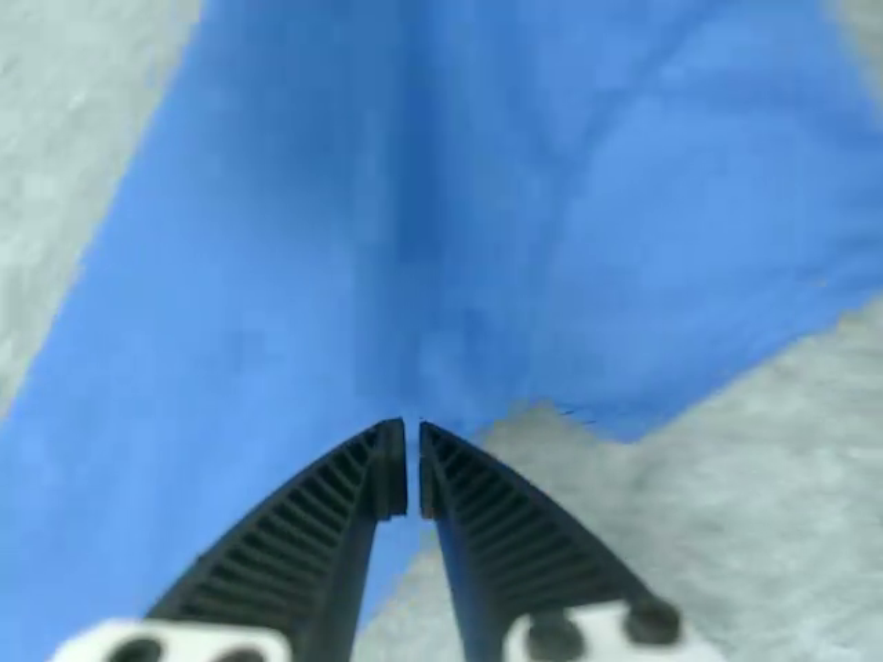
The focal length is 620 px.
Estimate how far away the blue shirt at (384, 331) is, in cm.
20.3
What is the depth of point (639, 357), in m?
0.196
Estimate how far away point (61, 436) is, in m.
0.225
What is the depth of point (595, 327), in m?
0.196
